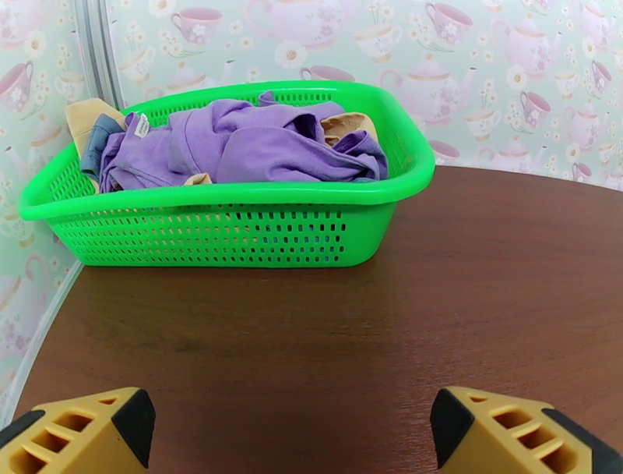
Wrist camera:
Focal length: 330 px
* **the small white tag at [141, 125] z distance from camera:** 11.6 inches
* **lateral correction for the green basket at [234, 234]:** left
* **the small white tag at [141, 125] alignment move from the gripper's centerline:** left 6.4 inches; up 2.4 inches
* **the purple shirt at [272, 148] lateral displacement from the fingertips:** left 0.7 inches
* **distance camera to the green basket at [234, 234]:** 9.0 inches
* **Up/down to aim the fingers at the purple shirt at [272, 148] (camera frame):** up
